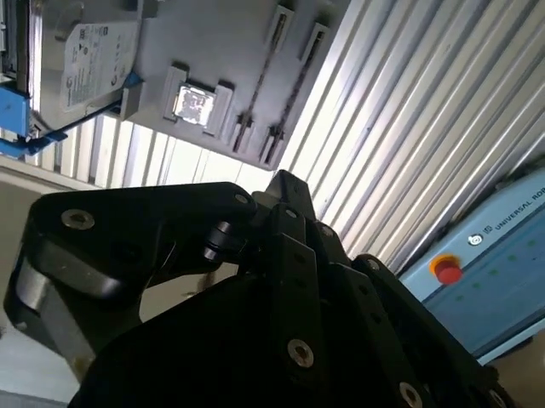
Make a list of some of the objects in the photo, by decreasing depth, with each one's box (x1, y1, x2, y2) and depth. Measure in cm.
1. square computer chip: [174, 83, 215, 127], 33.5 cm
2. silver hard drive: [7, 0, 140, 130], 22.5 cm

